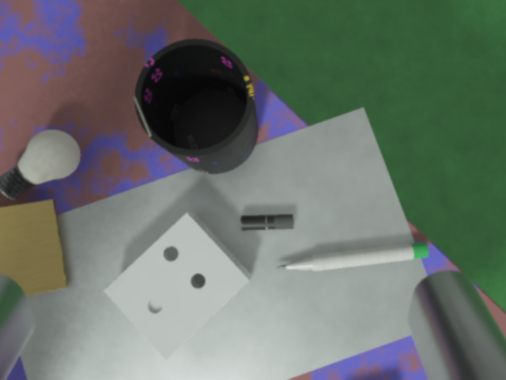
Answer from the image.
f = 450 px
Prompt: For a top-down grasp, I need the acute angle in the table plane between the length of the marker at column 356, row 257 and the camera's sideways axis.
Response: 7°

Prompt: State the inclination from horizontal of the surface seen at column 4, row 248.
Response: 17°

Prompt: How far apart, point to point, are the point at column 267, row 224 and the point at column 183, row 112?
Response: 138 millimetres

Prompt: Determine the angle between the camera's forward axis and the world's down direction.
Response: 5°

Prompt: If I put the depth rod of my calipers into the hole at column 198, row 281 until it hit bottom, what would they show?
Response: 20 millimetres

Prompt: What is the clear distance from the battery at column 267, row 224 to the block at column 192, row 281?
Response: 23 millimetres

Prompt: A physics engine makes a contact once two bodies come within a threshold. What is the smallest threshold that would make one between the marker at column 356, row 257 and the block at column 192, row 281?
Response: 25 millimetres

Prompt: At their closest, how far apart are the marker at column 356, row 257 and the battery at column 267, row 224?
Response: 29 millimetres

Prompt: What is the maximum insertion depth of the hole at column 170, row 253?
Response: 13 millimetres

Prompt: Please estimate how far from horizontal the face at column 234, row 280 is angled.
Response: 0°

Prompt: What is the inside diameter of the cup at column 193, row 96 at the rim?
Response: 79 millimetres

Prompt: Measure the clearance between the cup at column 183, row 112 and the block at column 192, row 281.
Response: 40 millimetres

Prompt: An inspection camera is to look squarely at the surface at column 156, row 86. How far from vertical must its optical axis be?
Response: 90°

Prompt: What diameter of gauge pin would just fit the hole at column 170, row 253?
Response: 14 millimetres

